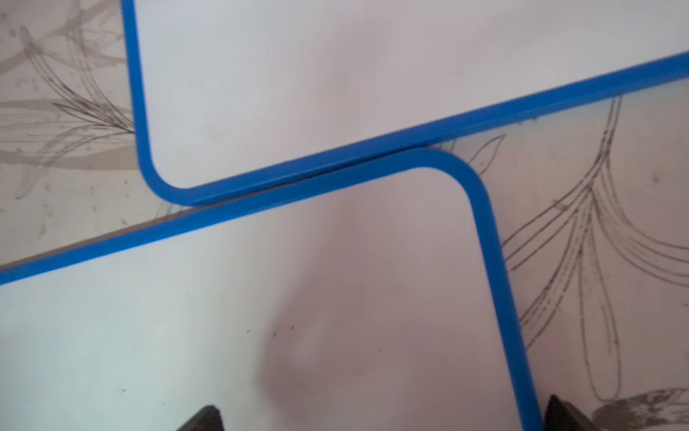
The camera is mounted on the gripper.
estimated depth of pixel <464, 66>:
11 centimeters
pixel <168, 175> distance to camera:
14 centimeters
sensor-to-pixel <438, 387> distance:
10 centimeters
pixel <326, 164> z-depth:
12 centimeters
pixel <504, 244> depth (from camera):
10 centimeters
